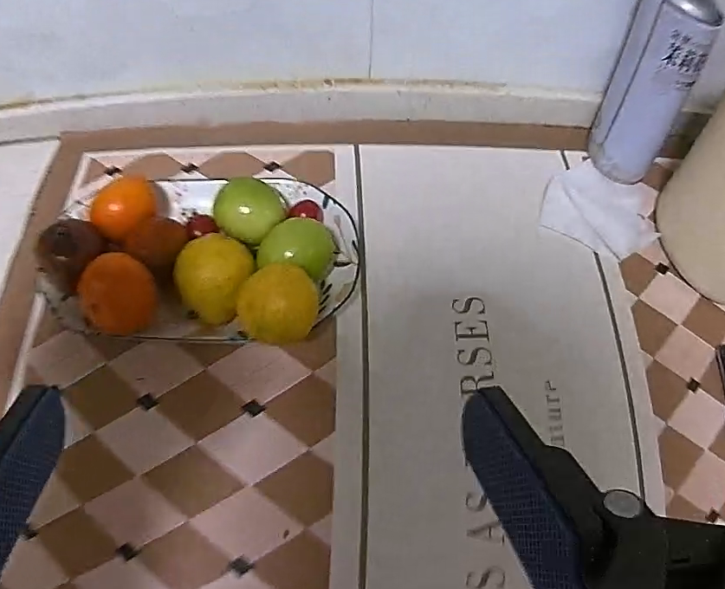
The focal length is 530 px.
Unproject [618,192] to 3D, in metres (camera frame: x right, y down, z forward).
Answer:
(0.270, -0.097, 0.507)

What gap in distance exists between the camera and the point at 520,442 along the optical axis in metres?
0.10

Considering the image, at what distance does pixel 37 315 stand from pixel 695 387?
59.4 centimetres

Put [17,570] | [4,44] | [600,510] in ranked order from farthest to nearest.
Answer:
[4,44] → [17,570] → [600,510]

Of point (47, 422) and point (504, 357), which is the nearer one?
point (47, 422)

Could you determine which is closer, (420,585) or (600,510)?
(600,510)

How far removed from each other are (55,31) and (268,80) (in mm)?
224

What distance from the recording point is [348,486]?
0.37m

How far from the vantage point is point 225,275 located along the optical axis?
37.8 cm

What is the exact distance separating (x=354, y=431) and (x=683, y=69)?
417 mm

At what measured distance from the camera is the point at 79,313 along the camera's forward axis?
1.316 feet

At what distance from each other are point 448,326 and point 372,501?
0.15 metres

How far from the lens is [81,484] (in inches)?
13.70

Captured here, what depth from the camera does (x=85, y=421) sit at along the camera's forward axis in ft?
1.22

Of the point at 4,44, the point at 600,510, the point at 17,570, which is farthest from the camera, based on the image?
the point at 4,44

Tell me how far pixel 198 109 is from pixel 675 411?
1.789 feet

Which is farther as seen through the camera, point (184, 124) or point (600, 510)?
point (184, 124)

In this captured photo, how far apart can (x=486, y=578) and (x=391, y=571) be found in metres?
0.07

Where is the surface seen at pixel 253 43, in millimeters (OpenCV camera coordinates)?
(-98, -238, 462)

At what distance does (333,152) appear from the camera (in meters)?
0.52

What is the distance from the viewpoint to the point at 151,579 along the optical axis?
1.050 feet

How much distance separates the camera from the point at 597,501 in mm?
81

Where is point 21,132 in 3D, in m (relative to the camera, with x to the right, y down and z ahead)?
(-0.390, -0.184, 0.508)
